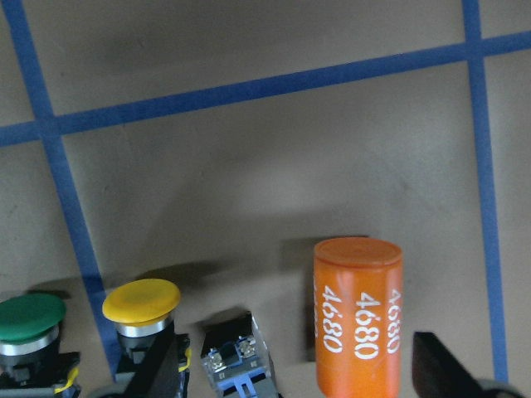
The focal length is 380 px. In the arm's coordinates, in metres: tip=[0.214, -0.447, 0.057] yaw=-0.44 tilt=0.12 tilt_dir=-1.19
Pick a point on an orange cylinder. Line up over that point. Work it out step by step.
Orange cylinder: at (358, 310)
Spot straight below the gripper: (278, 276)
Offset right in the picture ≈ 0.034 m
Offset up in the picture ≈ -0.002 m
Picture right, in the arm's axes = (cos(yaw), sin(yaw)) = (cos(-0.44), sin(-0.44)) = (0.905, -0.426)
Picture up, in the arm's axes = (-sin(yaw), cos(yaw)) = (0.426, 0.905)
Move = offset right × picture right + offset up × picture up = 0.034 × (0.905, -0.426) + (-0.002) × (0.426, 0.905) = (0.030, -0.016) m
Goal = tip + move = (0.214, -0.447) + (0.030, -0.016) = (0.244, -0.463) m
Distance to move = √(0.030² + (-0.016)²) = 0.034 m
Lined up before the move (within 0.02 m)? 0.034 ≥ 0.02, so no
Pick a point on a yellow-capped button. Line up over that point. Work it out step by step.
Yellow-capped button: at (142, 303)
Spot straight below the gripper: (278, 276)
Offset right in the picture ≈ -0.072 m
Offset up in the picture ≈ 0.000 m
Picture right, in the arm's axes = (cos(yaw), sin(yaw)) = (cos(-0.44), sin(-0.44)) = (0.905, -0.426)
Picture up, in the arm's axes = (-sin(yaw), cos(yaw)) = (0.426, 0.905)
Move = offset right × picture right + offset up × picture up = -0.072 × (0.905, -0.426) + 0.000 × (0.426, 0.905) = (-0.065, 0.031) m
Goal = tip + move = (0.214, -0.447) + (-0.065, 0.031) = (0.149, -0.416) m
Distance to move = √((-0.065)² + 0.031²) = 0.072 m
Lined up before the move (within 0.02 m)? 0.072 ≥ 0.02, so no
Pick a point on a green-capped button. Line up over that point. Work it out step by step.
Green-capped button: at (29, 315)
Spot straight below the gripper: (278, 276)
Offset right in the picture ≈ -0.128 m
Offset up in the picture ≈ -0.005 m
Picture right, in the arm's axes = (cos(yaw), sin(yaw)) = (cos(-0.44), sin(-0.44)) = (0.905, -0.426)
Picture up, in the arm's axes = (-sin(yaw), cos(yaw)) = (0.426, 0.905)
Move = offset right × picture right + offset up × picture up = -0.128 × (0.905, -0.426) + (-0.005) × (0.426, 0.905) = (-0.118, 0.050) m
Goal = tip + move = (0.214, -0.447) + (-0.118, 0.050) = (0.096, -0.397) m
Distance to move = √((-0.118)² + 0.050²) = 0.128 m
Lined up before the move (within 0.02 m)? 0.128 ≥ 0.02, so no
